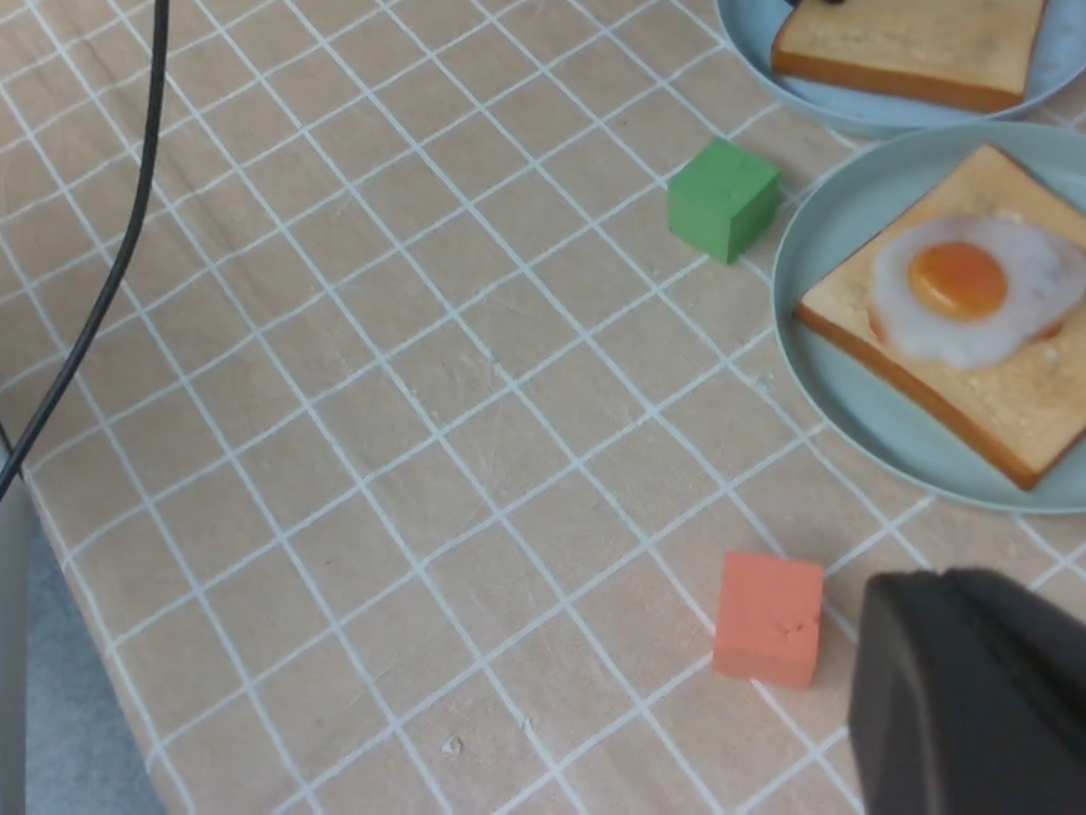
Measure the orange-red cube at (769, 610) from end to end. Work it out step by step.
True span ~ 4.4 cm
Opposite edges: (761, 680), (776, 558)
Apparent span = sqrt((776 - 761)**2 + (680 - 558)**2) = 123 px
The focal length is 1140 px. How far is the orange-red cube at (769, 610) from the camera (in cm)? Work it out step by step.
Distance from the camera = focal length * true span / apparent span = 1140 * 4.4 / 123 = 40.8 cm
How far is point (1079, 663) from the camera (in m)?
0.088
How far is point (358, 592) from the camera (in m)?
0.461
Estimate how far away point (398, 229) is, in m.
0.552
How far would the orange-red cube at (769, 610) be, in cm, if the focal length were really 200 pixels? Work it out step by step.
Distance from the camera = focal length * true span / apparent span = 200 * 4.4 / 123 = 7.2 cm
